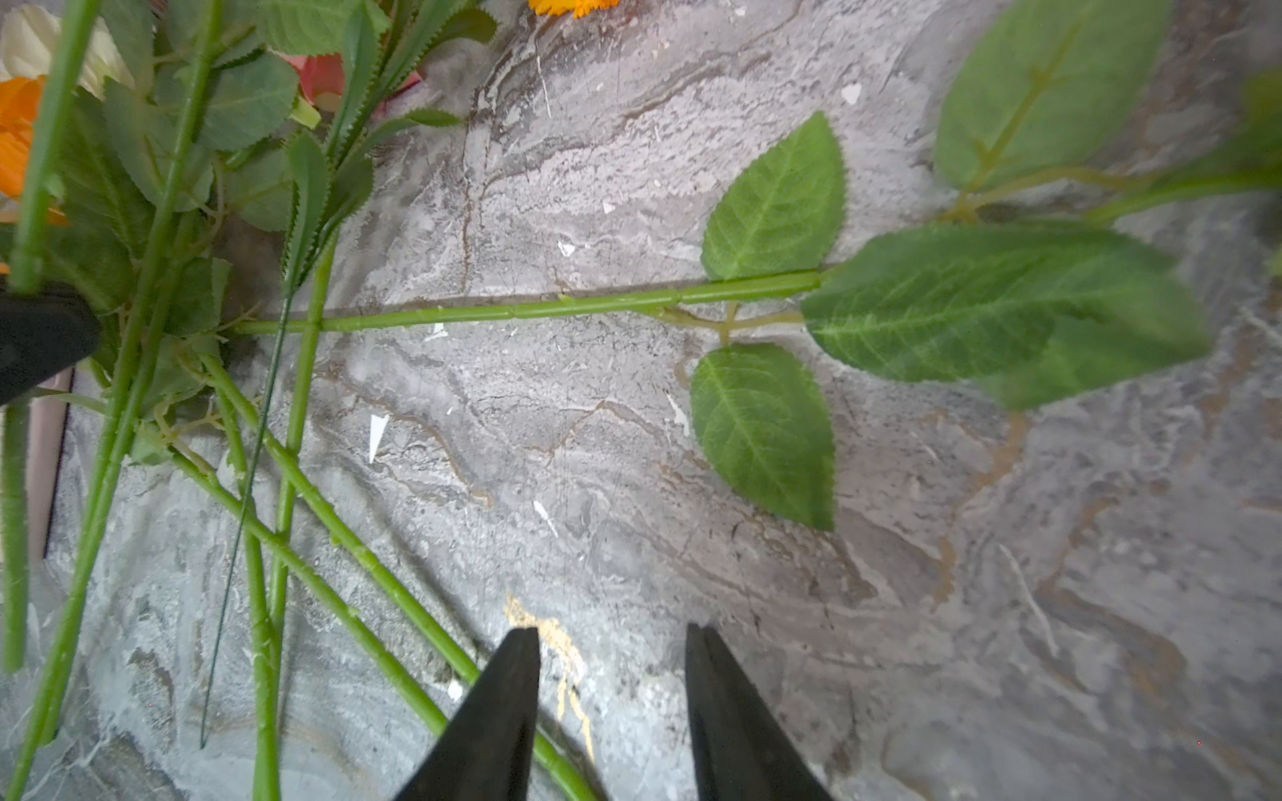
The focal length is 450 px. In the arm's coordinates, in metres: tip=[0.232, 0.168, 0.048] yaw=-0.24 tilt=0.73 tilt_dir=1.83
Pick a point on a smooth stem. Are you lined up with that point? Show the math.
Smooth stem: pixel (549, 757)
Spot straight below the gripper: (673, 600)
Gap right in the picture ≈ -0.037 m
Gap up in the picture ≈ -0.044 m
Picture right, in the arm's axes = (cos(yaw), sin(yaw)) = (cos(-0.24), sin(-0.24)) = (0.971, -0.238)
Picture up, in the arm's axes = (-sin(yaw), cos(yaw)) = (0.238, 0.971)
Move = gap right × picture right + gap up × picture up = -0.037 × (0.971, -0.238) + (-0.044) × (0.238, 0.971) = (-0.046, -0.034) m
New position = tip + move = (0.232, 0.168) + (-0.046, -0.034) = (0.186, 0.134) m
Distance to move = √((-0.046)² + (-0.034)²) = 0.057 m
Lined up (within 0.02 m)? 0.057 ≥ 0.02, so no
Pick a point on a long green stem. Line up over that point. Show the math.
Long green stem: pixel (260, 621)
Spot straight below the gripper: (673, 600)
Gap right in the picture ≈ -0.164 m
Gap up in the picture ≈ -0.021 m
Picture right, in the arm's axes = (cos(yaw), sin(yaw)) = (cos(-0.24), sin(-0.24)) = (0.971, -0.238)
Picture up, in the arm's axes = (-sin(yaw), cos(yaw)) = (0.238, 0.971)
Move = gap right × picture right + gap up × picture up = -0.164 × (0.971, -0.238) + (-0.021) × (0.238, 0.971) = (-0.164, 0.019) m
New position = tip + move = (0.232, 0.168) + (-0.164, 0.019) = (0.068, 0.187) m
Distance to move = √((-0.164)² + 0.019²) = 0.165 m
Lined up before the move (within 0.02 m)? 0.165 ≥ 0.02, so no
